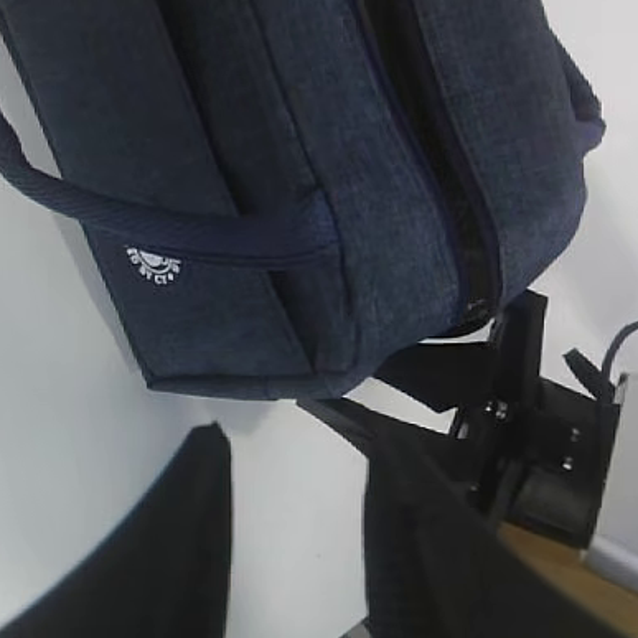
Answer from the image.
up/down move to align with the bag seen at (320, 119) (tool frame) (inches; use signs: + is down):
-1.3
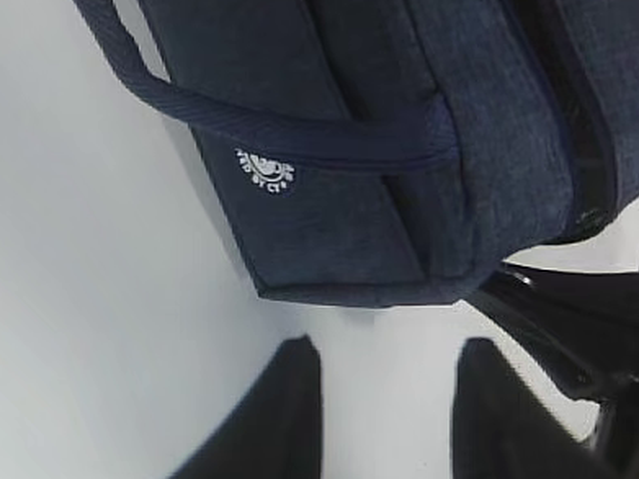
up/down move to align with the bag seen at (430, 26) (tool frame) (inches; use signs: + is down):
-1.4
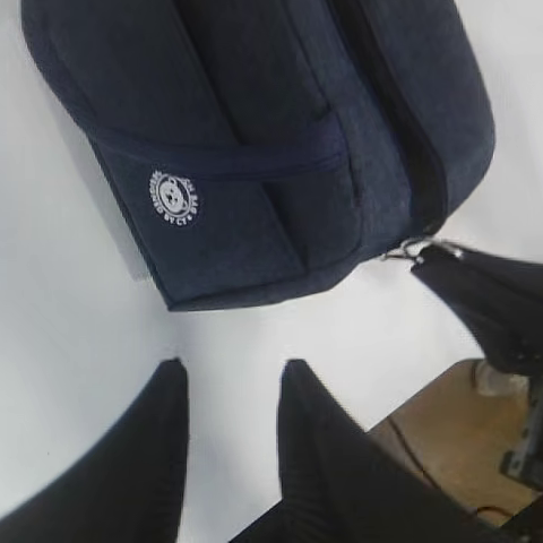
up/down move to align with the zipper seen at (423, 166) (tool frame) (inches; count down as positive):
-0.8
